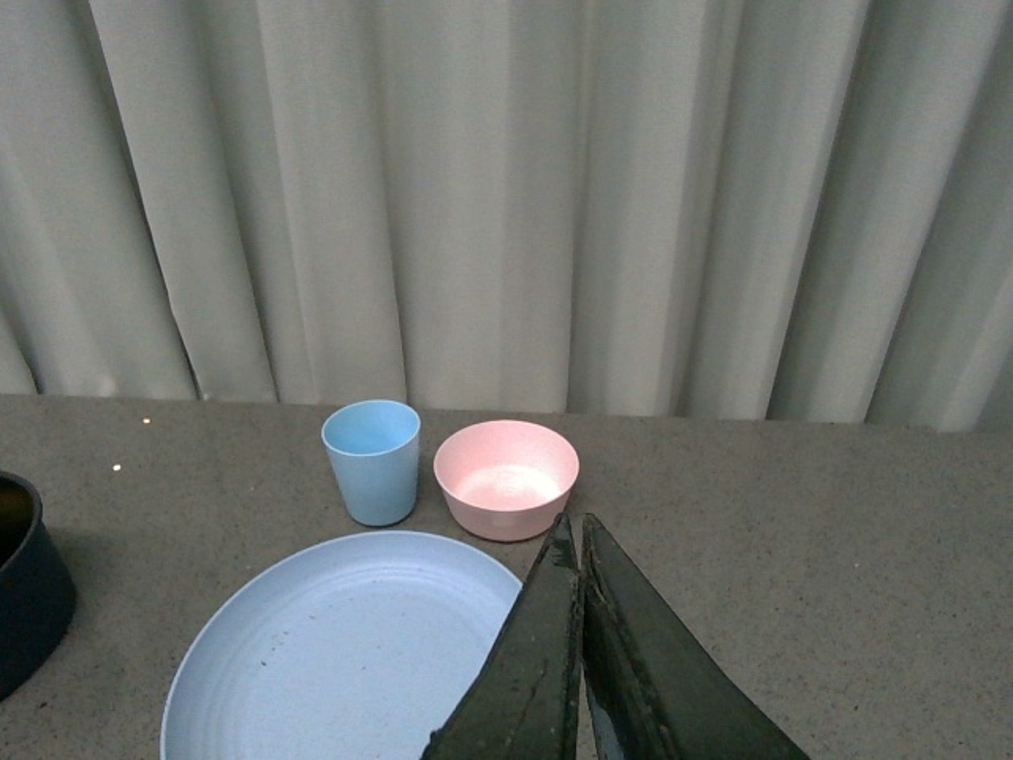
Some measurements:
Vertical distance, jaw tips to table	29.2 centimetres.
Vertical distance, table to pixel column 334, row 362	5.4 centimetres.
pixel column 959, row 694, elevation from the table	0.0 centimetres.
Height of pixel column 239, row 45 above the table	34.2 centimetres.
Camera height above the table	36.2 centimetres.
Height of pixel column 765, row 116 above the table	29.0 centimetres.
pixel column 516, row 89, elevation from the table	31.3 centimetres.
